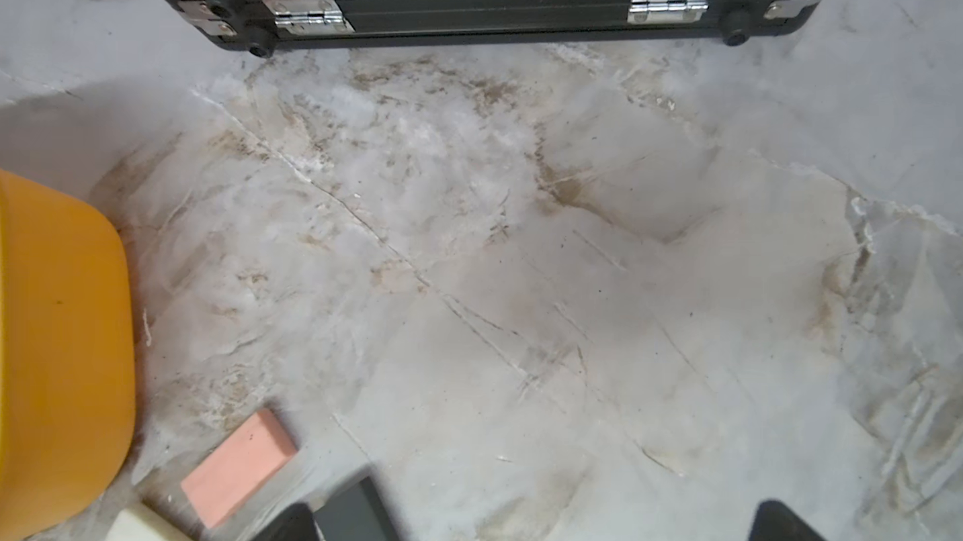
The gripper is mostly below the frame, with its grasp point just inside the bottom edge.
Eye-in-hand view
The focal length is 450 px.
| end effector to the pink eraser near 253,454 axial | 8.2 centimetres |
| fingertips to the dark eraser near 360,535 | 7.5 centimetres left, 9.1 centimetres down and 6.1 centimetres forward |
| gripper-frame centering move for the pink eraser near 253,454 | 12.7 centimetres left and 7.0 centimetres down |
